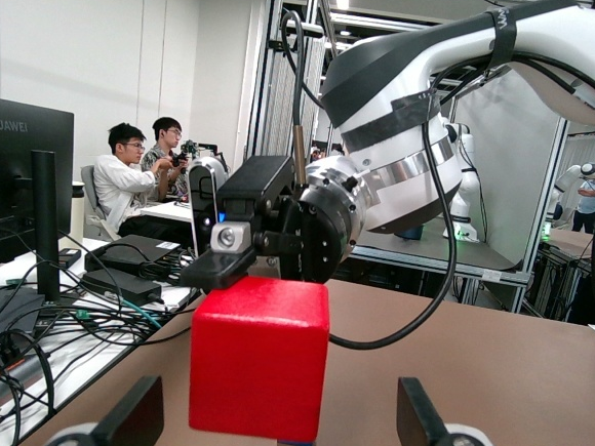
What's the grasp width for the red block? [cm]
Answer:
7.1
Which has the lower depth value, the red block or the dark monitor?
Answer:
red block
